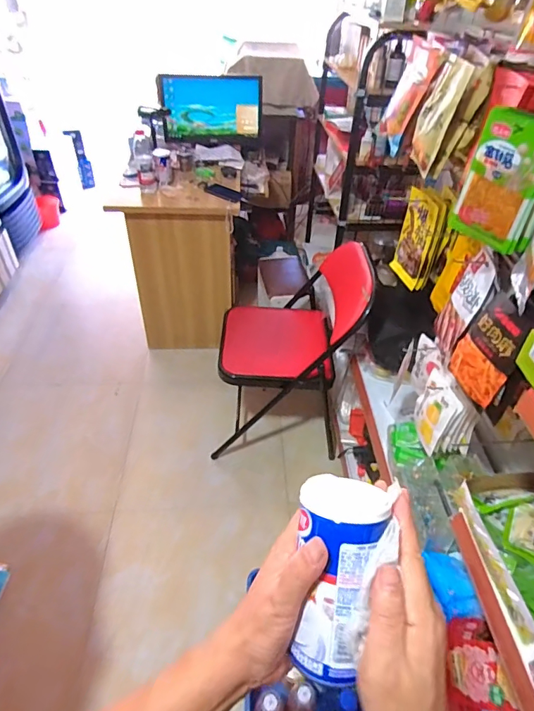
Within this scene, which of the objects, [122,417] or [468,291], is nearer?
[468,291]

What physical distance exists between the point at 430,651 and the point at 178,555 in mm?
1271

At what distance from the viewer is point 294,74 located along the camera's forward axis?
2.124 m

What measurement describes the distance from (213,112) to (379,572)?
1955 millimetres

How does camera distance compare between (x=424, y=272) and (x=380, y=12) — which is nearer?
(x=424, y=272)

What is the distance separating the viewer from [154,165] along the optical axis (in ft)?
5.326

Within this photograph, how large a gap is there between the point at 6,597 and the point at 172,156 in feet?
5.067

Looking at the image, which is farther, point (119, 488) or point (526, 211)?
point (119, 488)

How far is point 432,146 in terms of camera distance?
0.868 metres

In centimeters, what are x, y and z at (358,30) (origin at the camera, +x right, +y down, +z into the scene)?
(36.3, -129.5, 169.3)

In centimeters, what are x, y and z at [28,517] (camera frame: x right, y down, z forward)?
(-73.6, 49.7, 142.1)

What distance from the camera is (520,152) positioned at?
0.636 metres

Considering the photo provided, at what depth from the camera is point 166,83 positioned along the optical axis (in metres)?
1.760

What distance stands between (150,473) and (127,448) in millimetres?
130

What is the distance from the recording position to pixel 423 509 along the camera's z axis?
102.3cm

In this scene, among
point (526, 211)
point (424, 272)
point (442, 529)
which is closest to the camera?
point (526, 211)

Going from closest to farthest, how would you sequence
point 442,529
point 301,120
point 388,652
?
point 388,652 < point 442,529 < point 301,120

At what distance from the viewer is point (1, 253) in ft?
6.934

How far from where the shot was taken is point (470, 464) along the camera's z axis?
0.968 metres

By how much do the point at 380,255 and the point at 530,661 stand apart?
1373 millimetres

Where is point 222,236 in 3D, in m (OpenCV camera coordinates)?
(-0.166, -0.455, 1.674)

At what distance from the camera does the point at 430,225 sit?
1.057m

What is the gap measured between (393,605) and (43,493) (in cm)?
147.0
